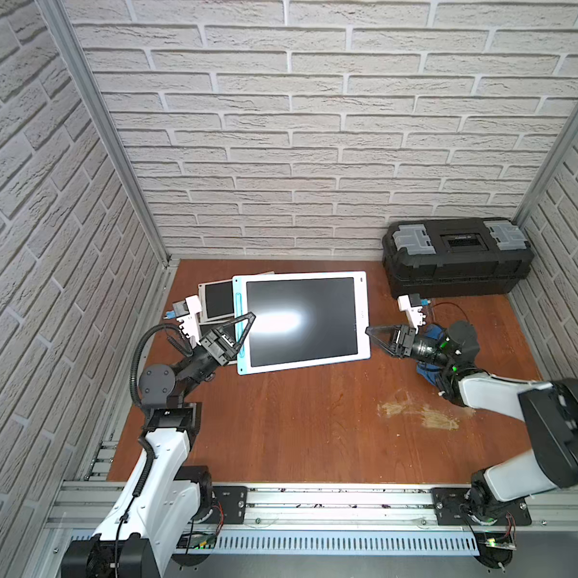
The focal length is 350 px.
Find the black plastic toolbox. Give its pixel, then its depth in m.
(423, 258), 0.994 m
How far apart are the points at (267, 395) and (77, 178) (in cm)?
68.9
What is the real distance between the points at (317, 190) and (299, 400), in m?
0.62
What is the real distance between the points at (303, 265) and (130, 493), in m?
0.87
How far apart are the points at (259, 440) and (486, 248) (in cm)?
82.0
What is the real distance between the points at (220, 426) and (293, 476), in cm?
21.6
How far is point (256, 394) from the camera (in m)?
0.92
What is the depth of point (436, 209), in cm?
112.1
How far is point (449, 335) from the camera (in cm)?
68.3
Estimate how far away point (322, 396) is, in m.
0.92
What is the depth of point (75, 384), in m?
0.81
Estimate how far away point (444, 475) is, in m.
0.80
